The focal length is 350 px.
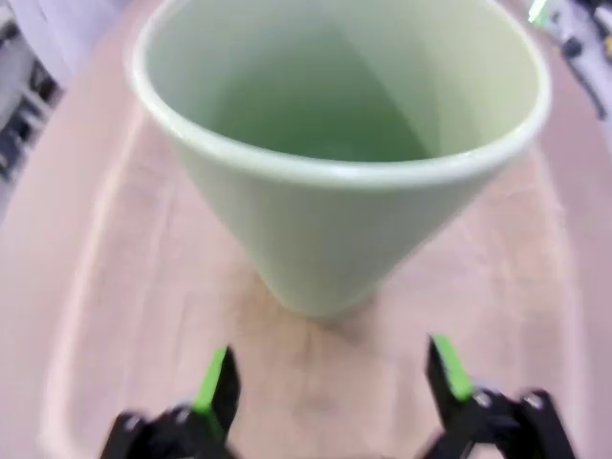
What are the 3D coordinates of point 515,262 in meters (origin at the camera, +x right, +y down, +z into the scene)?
(0.135, 0.018, 0.196)

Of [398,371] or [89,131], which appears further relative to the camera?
[89,131]

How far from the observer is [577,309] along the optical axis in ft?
0.64

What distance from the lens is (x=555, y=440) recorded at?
0.06 m

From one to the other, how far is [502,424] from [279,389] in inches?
4.85

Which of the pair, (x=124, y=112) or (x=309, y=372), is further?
(x=124, y=112)

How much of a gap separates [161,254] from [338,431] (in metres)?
0.15

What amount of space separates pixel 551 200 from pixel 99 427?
35.6cm

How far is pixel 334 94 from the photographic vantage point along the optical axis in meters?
0.12

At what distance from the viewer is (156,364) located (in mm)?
177

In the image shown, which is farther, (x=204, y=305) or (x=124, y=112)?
(x=124, y=112)

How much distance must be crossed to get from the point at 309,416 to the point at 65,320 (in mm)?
170

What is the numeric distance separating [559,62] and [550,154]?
0.635 feet

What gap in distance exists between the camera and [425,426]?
0.16 m

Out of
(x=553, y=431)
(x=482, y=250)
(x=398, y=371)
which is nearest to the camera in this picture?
(x=553, y=431)

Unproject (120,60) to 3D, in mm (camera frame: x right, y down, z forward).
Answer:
(-200, -188, 304)

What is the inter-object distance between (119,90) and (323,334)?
289 mm

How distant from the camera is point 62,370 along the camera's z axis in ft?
0.57

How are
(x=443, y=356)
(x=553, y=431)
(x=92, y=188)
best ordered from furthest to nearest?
(x=92, y=188) → (x=443, y=356) → (x=553, y=431)

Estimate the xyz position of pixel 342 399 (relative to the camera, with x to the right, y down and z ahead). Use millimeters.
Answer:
(19, 87, 170)

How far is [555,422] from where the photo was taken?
0.217ft

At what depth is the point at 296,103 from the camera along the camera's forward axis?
0.388 feet

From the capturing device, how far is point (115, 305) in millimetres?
185
